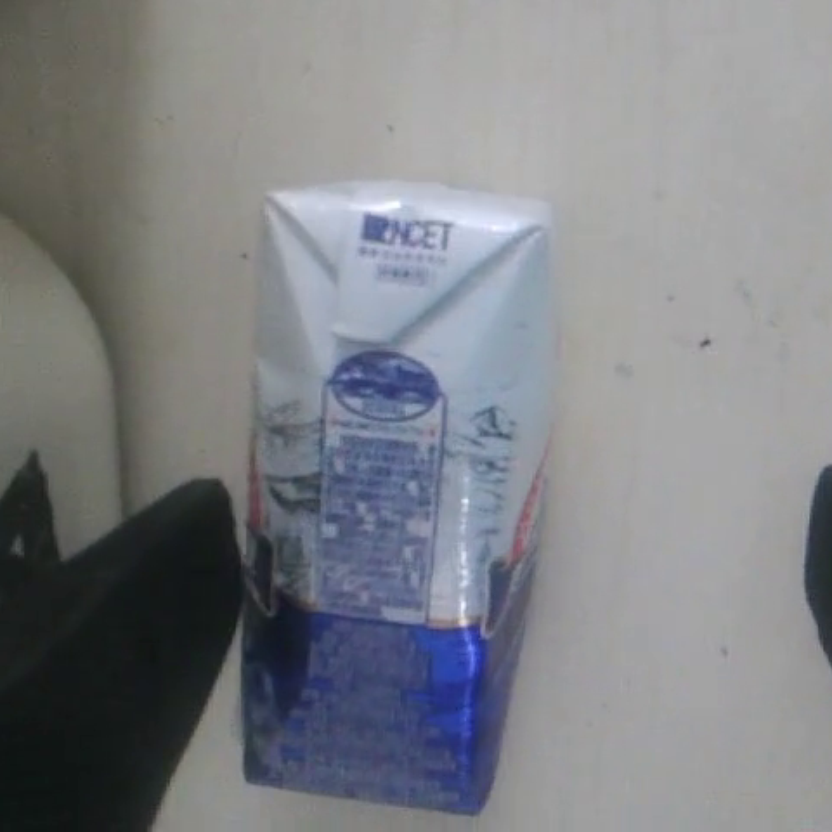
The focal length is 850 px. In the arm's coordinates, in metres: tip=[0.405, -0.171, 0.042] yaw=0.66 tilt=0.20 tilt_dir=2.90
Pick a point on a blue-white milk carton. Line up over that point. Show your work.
Blue-white milk carton: at (399, 520)
Spot straight below the gripper: (564, 464)
Gap right in the image ≈ -0.021 m
Gap up in the image ≈ 0.007 m (as if seen from straight overhead; perspective puts the point's pixel below the landing spot)
Image right, in the arm's axes = (cos(yaw), sin(yaw)) = (cos(0.66), sin(0.66)) = (0.790, 0.613)
Image up, in the arm's axes = (-sin(yaw), cos(yaw)) = (-0.613, 0.790)
Move = gap right · image right + gap up · image up = -0.021 · (0.790, 0.613) + 0.007 · (-0.613, 0.790) = (-0.021, -0.007) m
Target = tip + move = (0.405, -0.171) + (-0.021, -0.007) = (0.384, -0.178) m
Length of the move = √((-0.021)² + (-0.007)²) = 0.022 m
Lined up before moving (within 0.02 m)? 0.022 ≥ 0.02, so no
